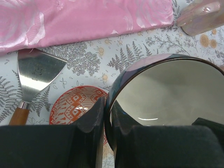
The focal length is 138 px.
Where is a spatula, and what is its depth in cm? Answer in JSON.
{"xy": [36, 68], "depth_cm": 25.6}
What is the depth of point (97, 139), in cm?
7.5
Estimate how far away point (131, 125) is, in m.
0.077
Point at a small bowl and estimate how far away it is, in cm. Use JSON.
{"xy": [75, 103], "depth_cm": 27.1}
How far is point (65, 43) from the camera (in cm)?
26.8
